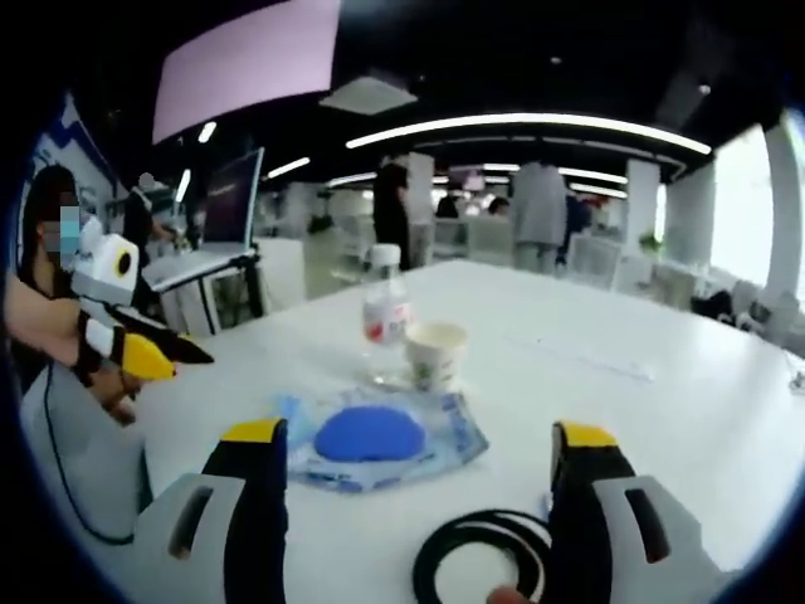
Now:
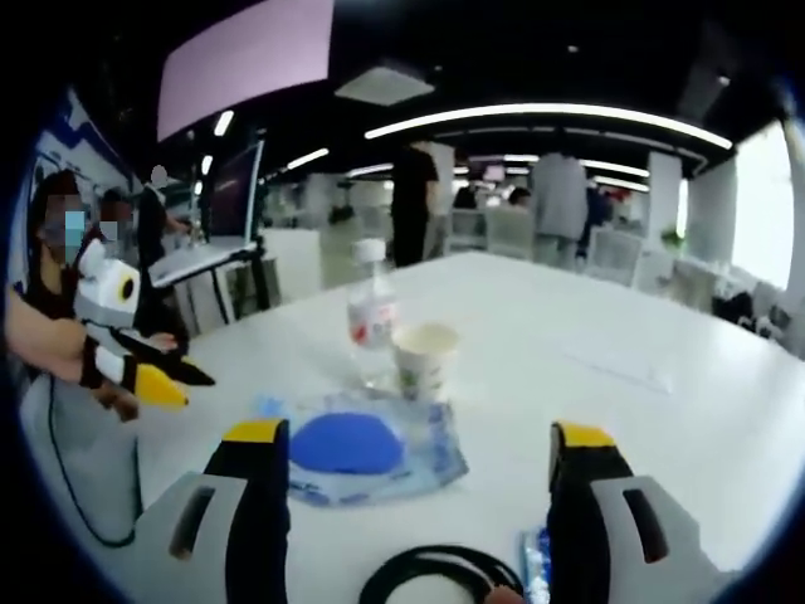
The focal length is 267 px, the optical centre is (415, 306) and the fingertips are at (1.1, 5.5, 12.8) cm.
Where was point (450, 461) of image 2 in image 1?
[470, 440]
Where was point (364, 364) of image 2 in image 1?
[374, 361]
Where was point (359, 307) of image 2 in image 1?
[375, 306]
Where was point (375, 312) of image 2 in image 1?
[391, 311]
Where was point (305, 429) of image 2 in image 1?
[328, 423]
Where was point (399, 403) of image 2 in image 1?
[413, 394]
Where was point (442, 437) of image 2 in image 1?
[459, 421]
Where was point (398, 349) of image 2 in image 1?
[412, 344]
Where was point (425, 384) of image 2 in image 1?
[438, 376]
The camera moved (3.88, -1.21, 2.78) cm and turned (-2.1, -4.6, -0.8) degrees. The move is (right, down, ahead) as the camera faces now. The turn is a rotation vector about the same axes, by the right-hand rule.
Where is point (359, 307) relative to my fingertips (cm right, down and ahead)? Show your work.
Match in image 1: (375, 306)
Lens distortion: small
Corrected for the turn = (375, 306) rotated by (2.1, 4.6, 0.8) degrees = (397, 296)
Parallax in x = 397 − 359 = 38 px
Pixels from centre = 397 − 415 = -18 px
Depth = (focal length × move right − pixels from centre × move ahead) ÷ parallax = (267 × 3.88 − (-18) × 2.78) ÷ 38 = (1035.96 − (-50.04)) ÷ 38 = 1086 ÷ 38 = 28.6 cm
Right of the camera = (x − centre x) × depth ÷ focal length = (359 − 415) × 28.6 ÷ 267 = -6.0 cm
Down from the camera = (y − centre y) × depth ÷ focal length = (307 − 306) × 28.6 ÷ 267 = 0.1 cm
From the fingertips = (right, down, depth) − fingertips = (-6.0, 0.1, 28.6) − (1.1, 5.5, 12.8) = (-7.1, -5.4, 15.8) cm
Would the fingertips close on that exact spot? no
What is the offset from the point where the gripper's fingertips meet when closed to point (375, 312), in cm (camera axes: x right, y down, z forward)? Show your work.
Match in image 1: (391, 311)
Lens distortion: small
Corrected for the turn = (391, 311) rotated by (2.1, 4.6, 0.8) degrees = (413, 301)
Parallax in x = 413 − 375 = 38 px
Pixels from centre = 413 − 415 = -2 px
Depth = (focal length × move right − pixels from centre × move ahead) ÷ parallax = (267 × 3.88 − (-2) × 2.78) ÷ 38 = (1035.96 − (-5.56)) ÷ 38 = 1041.52 ÷ 38 = 27.4 cm
Right of the camera = (x − centre x) × depth ÷ focal length = (375 − 415) × 27.4 ÷ 267 = -4.1 cm
Down from the camera = (y − centre y) × depth ÷ focal length = (312 − 306) × 27.4 ÷ 267 = 0.6 cm
From the fingertips = (right, down, depth) − fingertips = (-4.1, 0.6, 27.4) − (1.1, 5.5, 12.8) = (-5.2, -4.9, 14.6) cm
Would the fingertips close on that exact spot? no
